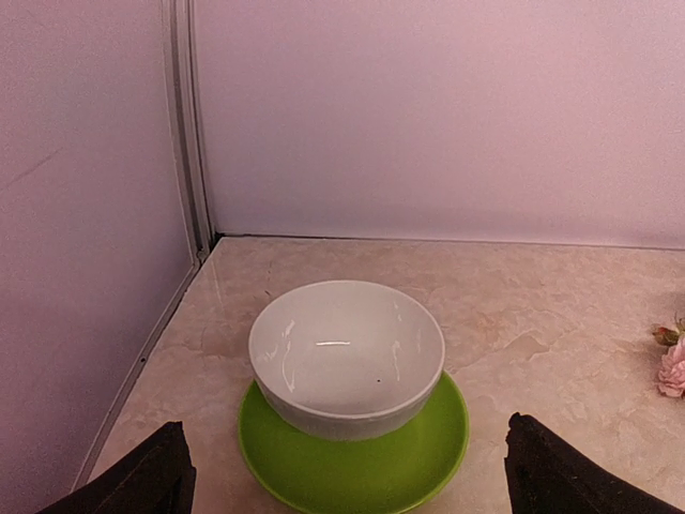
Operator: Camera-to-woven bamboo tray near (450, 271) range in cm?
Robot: No woven bamboo tray in view, so I can't say.
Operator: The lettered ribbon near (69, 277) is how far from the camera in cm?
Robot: The camera can't see the lettered ribbon from here.
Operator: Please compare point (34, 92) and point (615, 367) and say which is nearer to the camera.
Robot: point (34, 92)
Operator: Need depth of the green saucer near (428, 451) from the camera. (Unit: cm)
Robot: roughly 21.5 cm
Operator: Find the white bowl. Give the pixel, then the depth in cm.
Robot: (346, 353), 26.0 cm
